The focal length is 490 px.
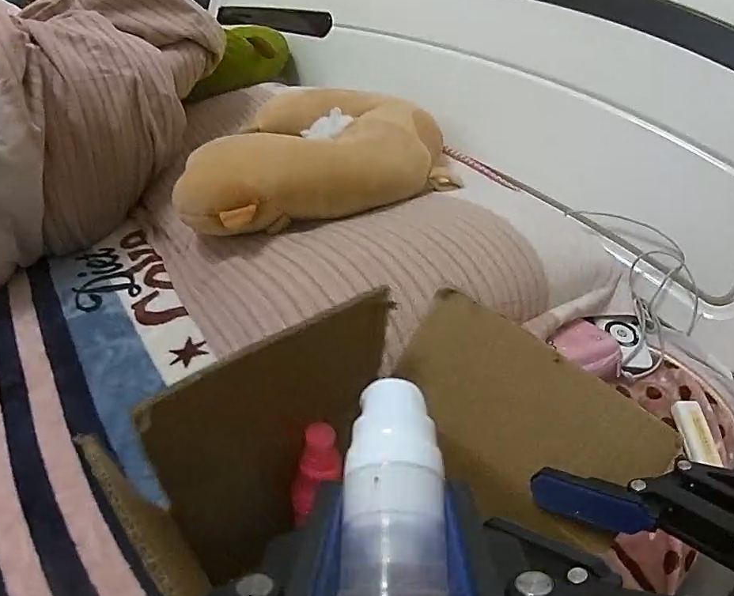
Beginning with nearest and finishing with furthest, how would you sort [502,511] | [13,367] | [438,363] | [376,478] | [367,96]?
[376,478] → [502,511] → [438,363] → [13,367] → [367,96]

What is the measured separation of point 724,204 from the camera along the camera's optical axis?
435 millimetres

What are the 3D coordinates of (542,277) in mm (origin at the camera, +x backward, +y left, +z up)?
(-435, -163, 22)

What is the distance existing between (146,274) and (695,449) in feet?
2.018

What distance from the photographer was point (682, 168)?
46.6 centimetres

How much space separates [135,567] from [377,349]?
0.720 ft

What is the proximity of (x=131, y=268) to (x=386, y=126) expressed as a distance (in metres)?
0.349

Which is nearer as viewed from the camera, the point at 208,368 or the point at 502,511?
the point at 208,368

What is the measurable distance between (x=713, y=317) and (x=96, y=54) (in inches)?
30.37

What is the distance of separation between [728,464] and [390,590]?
18.51 inches

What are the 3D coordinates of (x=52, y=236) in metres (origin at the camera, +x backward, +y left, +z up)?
(-0.510, 0.389, 0.090)

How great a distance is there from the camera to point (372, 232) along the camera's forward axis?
45.4 centimetres

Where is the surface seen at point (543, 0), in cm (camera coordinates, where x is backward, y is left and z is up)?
(-54.0, -22.9, 41.6)

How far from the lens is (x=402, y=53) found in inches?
29.07

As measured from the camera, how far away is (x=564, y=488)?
0.185m

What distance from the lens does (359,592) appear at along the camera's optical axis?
0.098 meters

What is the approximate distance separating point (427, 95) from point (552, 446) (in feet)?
2.110

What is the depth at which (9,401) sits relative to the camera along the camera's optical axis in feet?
1.175

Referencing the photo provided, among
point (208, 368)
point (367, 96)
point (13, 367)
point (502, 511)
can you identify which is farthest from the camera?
point (367, 96)

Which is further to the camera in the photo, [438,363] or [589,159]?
[589,159]

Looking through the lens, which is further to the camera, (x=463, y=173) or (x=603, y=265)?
(x=463, y=173)

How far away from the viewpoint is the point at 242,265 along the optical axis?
0.451 meters

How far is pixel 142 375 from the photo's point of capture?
0.408 metres
